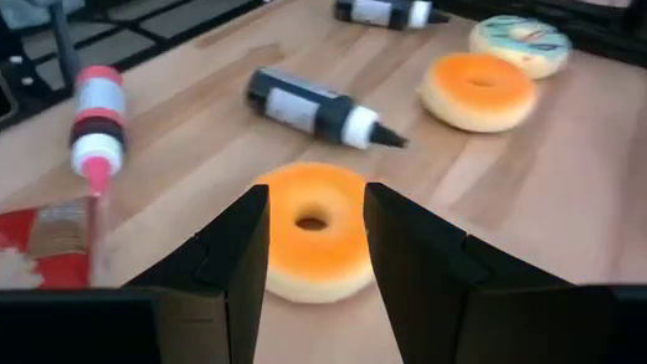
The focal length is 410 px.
**If the picture were flipped upside down, would the small dark bottle located at (293, 102) be above the small dark-capped bottle located at (373, 8)?**
yes

**Which is safer from a crop that removes the top part of the photo, the small dark bottle located at (293, 102) or the small dark-capped bottle located at (373, 8)?**
the small dark bottle

